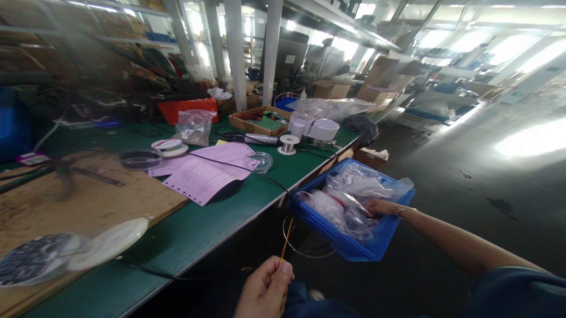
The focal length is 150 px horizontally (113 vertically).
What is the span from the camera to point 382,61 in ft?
3.428

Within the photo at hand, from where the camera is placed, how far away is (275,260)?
0.219m

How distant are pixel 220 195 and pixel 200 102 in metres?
0.411

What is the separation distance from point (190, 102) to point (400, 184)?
850 mm

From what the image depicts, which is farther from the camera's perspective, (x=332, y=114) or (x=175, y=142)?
(x=332, y=114)

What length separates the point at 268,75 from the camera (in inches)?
23.04

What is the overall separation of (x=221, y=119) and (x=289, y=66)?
2.534ft

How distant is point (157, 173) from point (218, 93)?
51.4 cm

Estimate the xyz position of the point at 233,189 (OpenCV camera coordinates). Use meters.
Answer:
(-0.110, 0.088, 0.324)

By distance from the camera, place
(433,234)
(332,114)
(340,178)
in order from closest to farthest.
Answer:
(433,234), (340,178), (332,114)

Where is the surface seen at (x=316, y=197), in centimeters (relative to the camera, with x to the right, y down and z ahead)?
(11.2, 16.8, 48.3)

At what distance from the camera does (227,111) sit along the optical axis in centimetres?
61.8

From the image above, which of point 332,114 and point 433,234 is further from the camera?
point 332,114

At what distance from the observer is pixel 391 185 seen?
1.949 ft

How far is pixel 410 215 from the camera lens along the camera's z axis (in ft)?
1.203

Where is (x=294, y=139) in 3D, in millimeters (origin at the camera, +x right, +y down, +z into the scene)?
(35, -75, 427)

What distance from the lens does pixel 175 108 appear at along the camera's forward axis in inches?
18.50

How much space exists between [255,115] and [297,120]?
24.9 centimetres

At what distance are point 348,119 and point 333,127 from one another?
0.310 m

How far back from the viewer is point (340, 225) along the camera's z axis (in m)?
0.394

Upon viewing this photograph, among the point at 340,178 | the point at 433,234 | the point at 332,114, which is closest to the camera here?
the point at 433,234

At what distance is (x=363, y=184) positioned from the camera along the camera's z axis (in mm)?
553

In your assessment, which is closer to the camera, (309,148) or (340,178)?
(309,148)
